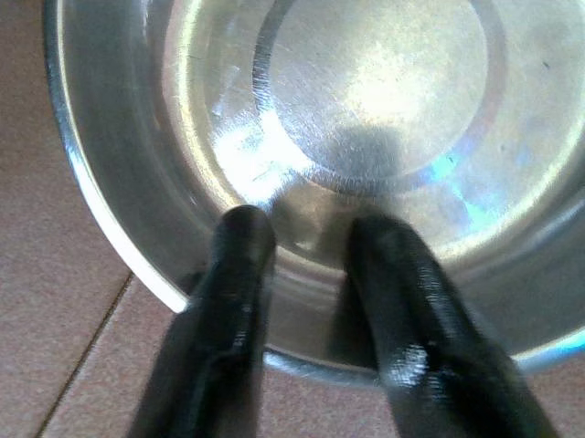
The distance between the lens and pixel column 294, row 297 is 10.5 centimetres.
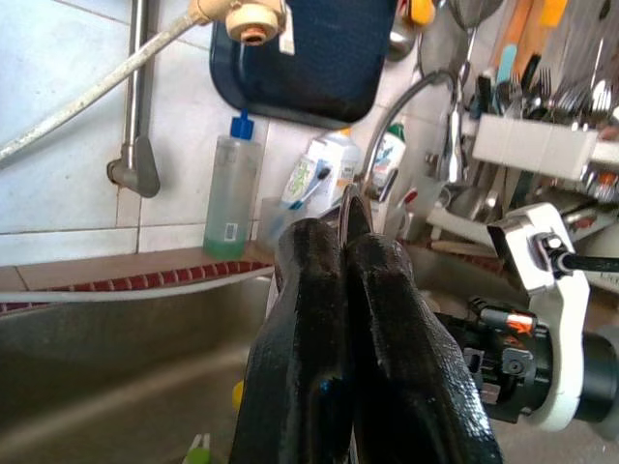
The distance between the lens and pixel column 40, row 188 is 41.2 centimetres.
